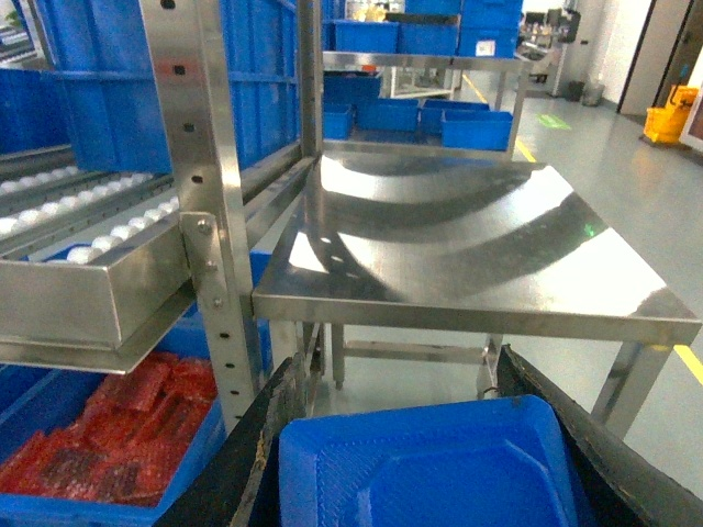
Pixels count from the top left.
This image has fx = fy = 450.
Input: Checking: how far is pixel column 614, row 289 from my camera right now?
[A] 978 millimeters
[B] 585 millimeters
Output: [B]
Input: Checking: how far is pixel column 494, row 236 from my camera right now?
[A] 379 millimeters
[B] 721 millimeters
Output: [B]
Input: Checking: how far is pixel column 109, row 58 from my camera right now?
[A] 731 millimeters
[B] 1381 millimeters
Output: [A]
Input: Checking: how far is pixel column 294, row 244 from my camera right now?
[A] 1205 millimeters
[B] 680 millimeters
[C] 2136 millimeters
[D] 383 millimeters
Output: [B]
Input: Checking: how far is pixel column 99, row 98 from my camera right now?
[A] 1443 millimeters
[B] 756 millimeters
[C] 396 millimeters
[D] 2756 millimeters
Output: [B]
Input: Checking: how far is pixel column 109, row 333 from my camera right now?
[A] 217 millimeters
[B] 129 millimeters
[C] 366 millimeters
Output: [C]
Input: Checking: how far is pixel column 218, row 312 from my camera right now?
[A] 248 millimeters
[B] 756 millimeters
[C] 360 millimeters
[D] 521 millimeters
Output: [D]
